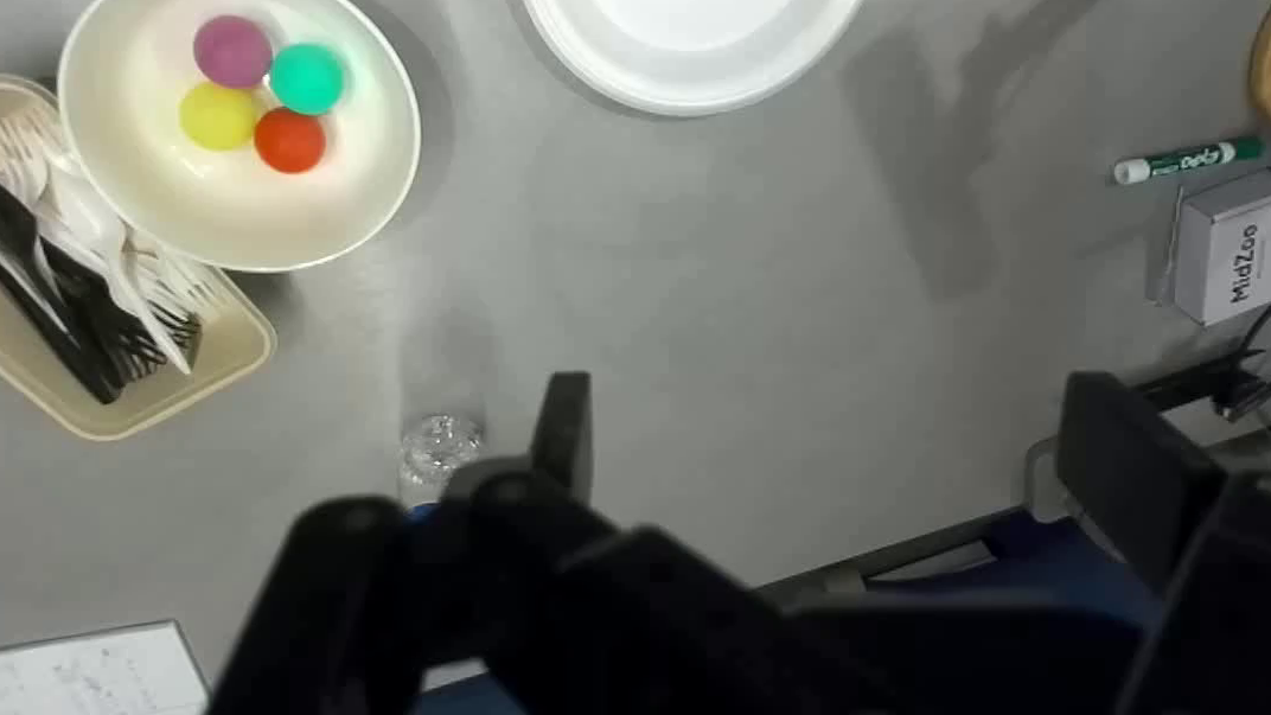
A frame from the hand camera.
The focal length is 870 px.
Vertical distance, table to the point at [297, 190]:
0.02 metres
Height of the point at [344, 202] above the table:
0.04 metres
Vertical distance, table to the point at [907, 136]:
0.00 metres
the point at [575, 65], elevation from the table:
0.02 metres
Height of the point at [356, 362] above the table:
0.00 metres
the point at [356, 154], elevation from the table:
0.02 metres
